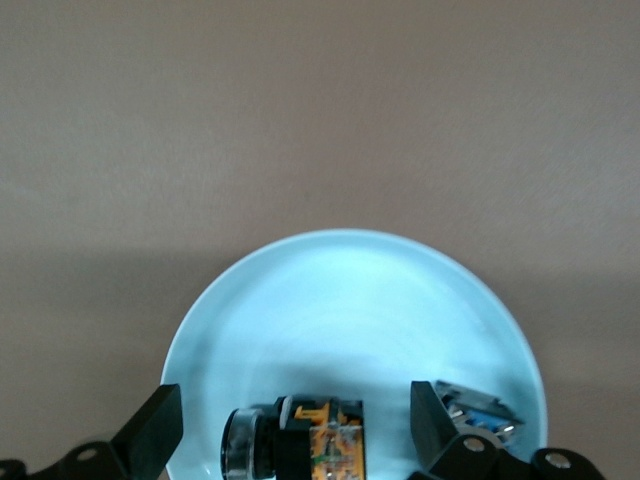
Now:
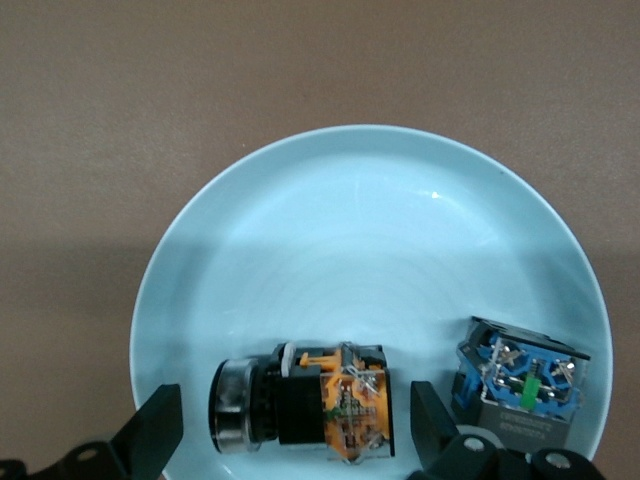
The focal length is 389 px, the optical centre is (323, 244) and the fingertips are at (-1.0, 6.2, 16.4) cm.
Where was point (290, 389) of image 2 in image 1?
[286, 438]
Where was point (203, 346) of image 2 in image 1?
[217, 395]
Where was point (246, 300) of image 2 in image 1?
[253, 359]
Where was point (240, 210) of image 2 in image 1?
[251, 287]
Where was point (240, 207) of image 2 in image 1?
[251, 284]
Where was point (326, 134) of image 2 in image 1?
[322, 234]
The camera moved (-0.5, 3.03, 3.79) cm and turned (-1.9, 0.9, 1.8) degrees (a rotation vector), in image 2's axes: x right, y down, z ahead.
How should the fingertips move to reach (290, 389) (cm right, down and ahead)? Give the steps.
In image 1: (286, 438)
Lens distortion: small
Corrected for the turn = (286, 438) rotated by (1.9, -0.9, -1.8) degrees = (286, 424)
Parallax in y = 424 - 389 = 35 px
Pixels from centre = 424 - 244 = 180 px
Depth = (focal length * move down - pixels from centre * move ahead) / parallax = (389 * 3.03 - 180 * 3.79) / 35 = (1178.67 - 682.2) / 35 = 496.47 / 35 = 14.2 cm
Right of the camera = (x - centre x) * depth / focal length = (290 - 323) * 14.2 / 389 = -1.2 cm
Down from the camera = (y - centre y) * depth / focal length = (389 - 244) * 14.2 / 389 = 5.3 cm
From the fingertips = (right, down, depth) - fingertips = (-1.2, 5.3, 14.2) - (-1.0, 6.2, 16.4) = (-0.2, -0.9, -2.2) cm
Between the fingers? maybe
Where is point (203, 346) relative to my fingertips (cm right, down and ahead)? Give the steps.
In image 1: (217, 395)
Lens distortion: small
Corrected for the turn = (217, 395) rotated by (1.9, -0.9, -1.8) degrees = (216, 384)
Parallax in y = 384 - 346 = 38 px
Pixels from centre = 384 - 244 = 140 px
Depth = (focal length * move down - pixels from centre * move ahead) / parallax = (389 * 3.03 - 140 * 3.79) / 38 = (1178.67 - 530.6) / 38 = 648.07 / 38 = 17.1 cm
Right of the camera = (x - centre x) * depth / focal length = (203 - 323) * 17.1 / 389 = -5.3 cm
Down from the camera = (y - centre y) * depth / focal length = (346 - 244) * 17.1 / 389 = 4.5 cm
From the fingertips = (right, down, depth) - fingertips = (-5.3, 4.5, 17.1) - (-1.0, 6.2, 16.4) = (-4.3, -1.7, 0.7) cm
Between the fingers? maybe
